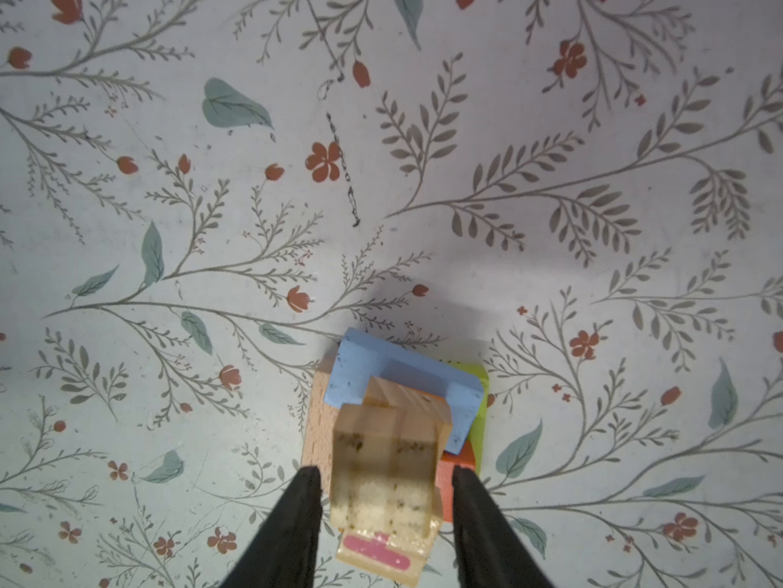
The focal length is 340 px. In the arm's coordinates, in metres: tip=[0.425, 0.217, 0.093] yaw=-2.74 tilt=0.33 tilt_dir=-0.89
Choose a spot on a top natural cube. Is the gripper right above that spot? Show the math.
Top natural cube: at (382, 461)
Where the gripper would land: (383, 487)
Gap right in the picture ≈ 0.000 m
Gap up in the picture ≈ 0.008 m
Picture right, in the arm's axes = (cos(yaw), sin(yaw)) = (cos(-2.74), sin(-2.74)) = (-0.920, -0.391)
Picture up, in the arm's axes = (-sin(yaw), cos(yaw)) = (0.391, -0.920)
Move = gap right × picture right + gap up × picture up = 0.000 × (-0.920, -0.391) + 0.008 × (0.391, -0.920) = (0.003, -0.007) m
Goal = tip + move = (0.425, 0.217) + (0.003, -0.007) = (0.428, 0.210) m
Length of the move = √(0.003² + (-0.007)²) = 0.008 m
Lined up (within 0.02 m)? 0.008 < 0.02, so yes
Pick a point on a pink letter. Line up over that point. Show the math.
Pink letter: at (377, 555)
Where the gripper would land: (383, 487)
Gap right in the picture ≈ -0.003 m
Gap up in the picture ≈ -0.038 m
Picture right, in the arm's axes = (cos(yaw), sin(yaw)) = (cos(-2.74), sin(-2.74)) = (-0.920, -0.391)
Picture up, in the arm's axes = (-sin(yaw), cos(yaw)) = (0.391, -0.920)
Move = gap right × picture right + gap up × picture up = -0.003 × (-0.920, -0.391) + (-0.038) × (0.391, -0.920) = (-0.012, 0.036) m
Goal = tip + move = (0.425, 0.217) + (-0.012, 0.036) = (0.413, 0.253) m
Length of the move = √((-0.012)² + 0.036²) = 0.038 m
Lined up already (within 0.02 m)? 0.038 ≥ 0.02, so no
